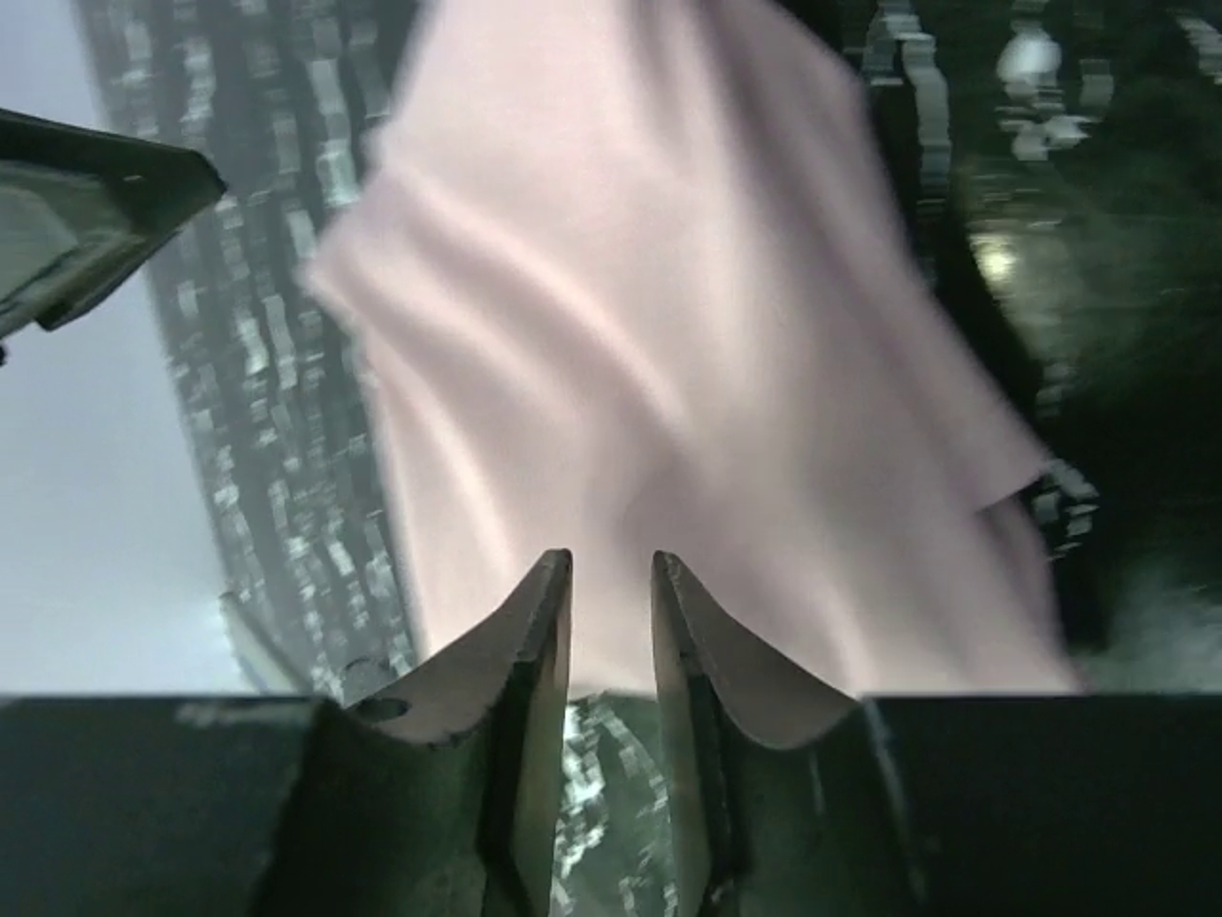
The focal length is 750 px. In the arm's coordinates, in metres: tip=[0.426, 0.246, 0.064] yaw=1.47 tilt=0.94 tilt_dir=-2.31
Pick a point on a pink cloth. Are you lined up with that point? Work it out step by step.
Pink cloth: at (621, 277)
Where the gripper would land, going straight down: (677, 534)
Offset right in the image: about -0.016 m
Offset up in the image: about 0.053 m
Image right, in the arm's axes = (cos(yaw), sin(yaw)) = (cos(1.47), sin(1.47)) = (0.101, 0.995)
Image up, in the arm's axes = (-sin(yaw), cos(yaw)) = (-0.995, 0.101)
Move = offset right * image right + offset up * image up = -0.016 * (0.101, 0.995) + 0.053 * (-0.995, 0.101) = (-0.054, -0.011) m
Target = tip + move = (0.426, 0.246) + (-0.054, -0.011) = (0.372, 0.235) m
Length of the move = sqrt((-0.054)^2 + (-0.011)^2) = 0.055 m
Lined up (within 0.02 m)? 0.055 >= 0.02, so no
